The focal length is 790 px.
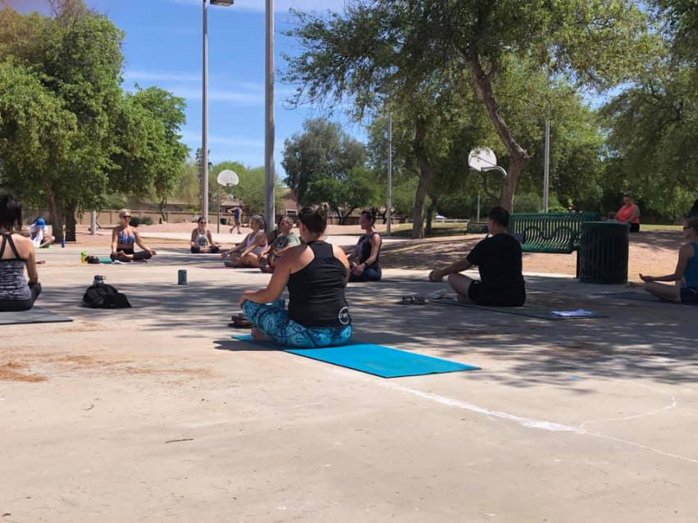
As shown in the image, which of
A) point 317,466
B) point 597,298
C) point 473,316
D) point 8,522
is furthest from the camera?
point 597,298

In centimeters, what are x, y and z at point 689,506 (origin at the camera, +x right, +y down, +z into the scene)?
(153, 110, 356)

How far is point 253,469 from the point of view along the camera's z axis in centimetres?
395

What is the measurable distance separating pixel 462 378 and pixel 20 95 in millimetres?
25610

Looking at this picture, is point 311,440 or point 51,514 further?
point 311,440

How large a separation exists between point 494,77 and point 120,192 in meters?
21.6

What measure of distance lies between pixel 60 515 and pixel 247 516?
782mm

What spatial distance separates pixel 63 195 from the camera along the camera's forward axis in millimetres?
32562

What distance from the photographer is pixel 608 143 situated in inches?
1329

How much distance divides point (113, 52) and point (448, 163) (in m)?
18.0

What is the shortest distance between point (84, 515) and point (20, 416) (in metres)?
1.80

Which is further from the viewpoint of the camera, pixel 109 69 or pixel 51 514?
pixel 109 69

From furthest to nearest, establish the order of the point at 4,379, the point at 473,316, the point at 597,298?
the point at 597,298, the point at 473,316, the point at 4,379

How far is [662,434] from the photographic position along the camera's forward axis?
4.73 metres

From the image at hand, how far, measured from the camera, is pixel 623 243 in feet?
51.5

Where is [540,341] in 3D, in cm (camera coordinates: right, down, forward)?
(202, 84, 833)

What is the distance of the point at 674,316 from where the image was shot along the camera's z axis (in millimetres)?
10672

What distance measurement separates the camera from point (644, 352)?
7.80 m

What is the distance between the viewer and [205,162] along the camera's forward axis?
3064 centimetres

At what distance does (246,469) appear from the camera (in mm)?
3951

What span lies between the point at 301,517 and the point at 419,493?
617 millimetres

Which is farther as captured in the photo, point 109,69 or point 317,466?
point 109,69

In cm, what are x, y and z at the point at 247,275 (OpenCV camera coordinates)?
(-211, 28, 1641)
